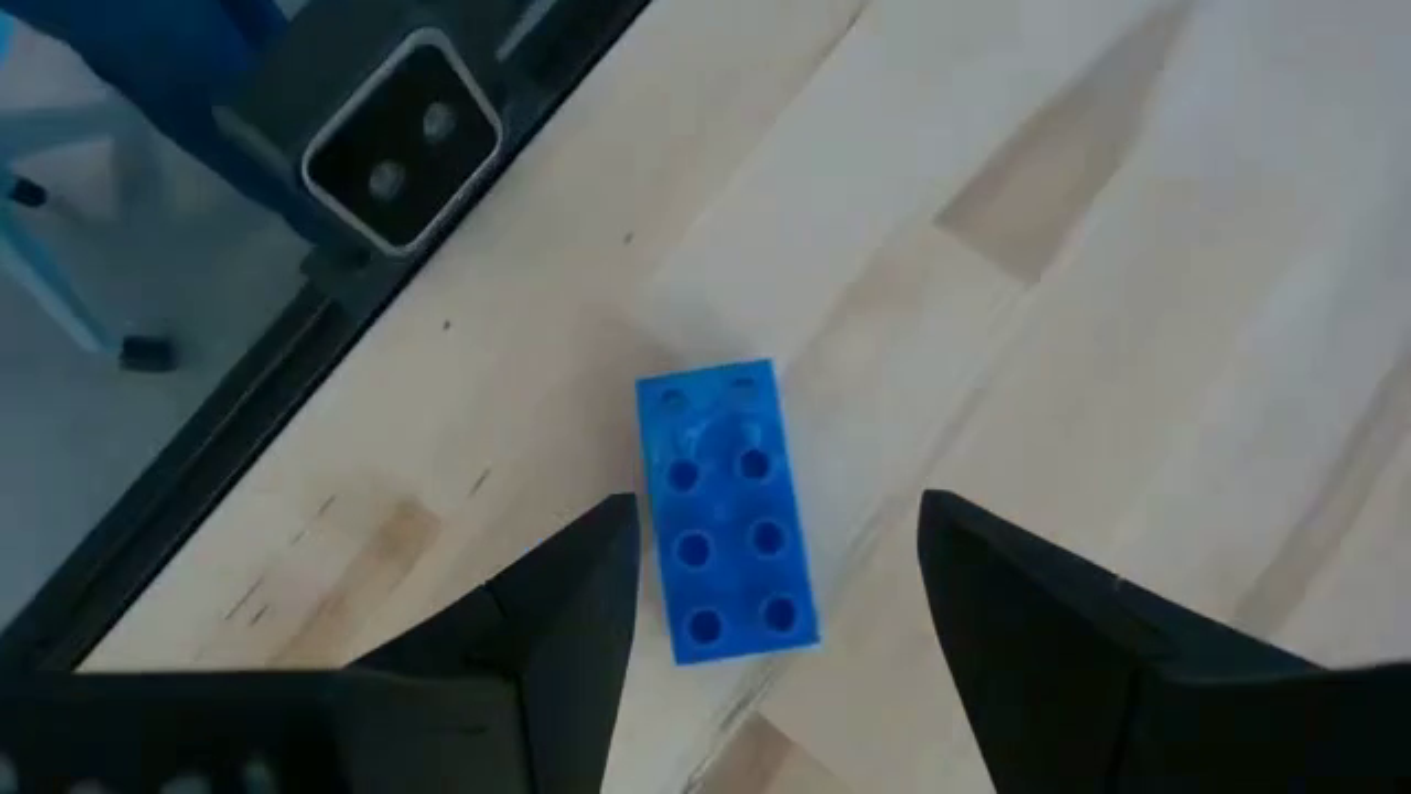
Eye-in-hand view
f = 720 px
### Determine the physical width of the blue studded rectangular plastic brick. In m, please. A rough figure will do. Just the number.
0.03

### i need the depth for the blue studded rectangular plastic brick
In m, please. A rough figure will do. Just the number.
0.16

### Longest visible extent of the blue studded rectangular plastic brick? In m, please. A rough figure will do. Just the number.
0.06

